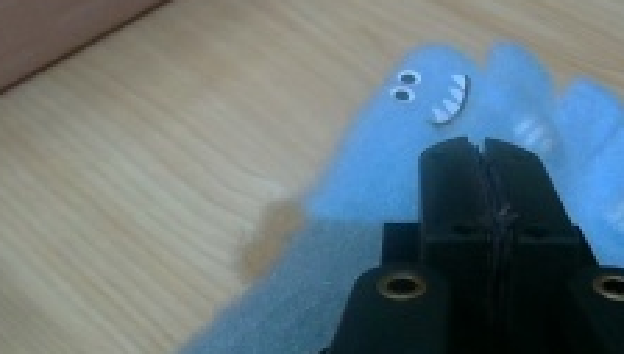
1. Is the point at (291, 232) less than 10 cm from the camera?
no
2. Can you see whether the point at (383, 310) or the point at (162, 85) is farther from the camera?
the point at (162, 85)
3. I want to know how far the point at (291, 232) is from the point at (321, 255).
1.8 cm
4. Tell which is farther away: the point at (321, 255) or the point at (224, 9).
the point at (224, 9)
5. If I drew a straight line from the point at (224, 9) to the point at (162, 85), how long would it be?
5.7 cm
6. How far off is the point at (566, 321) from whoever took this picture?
6.8 cm
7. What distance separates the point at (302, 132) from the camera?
26.3 cm
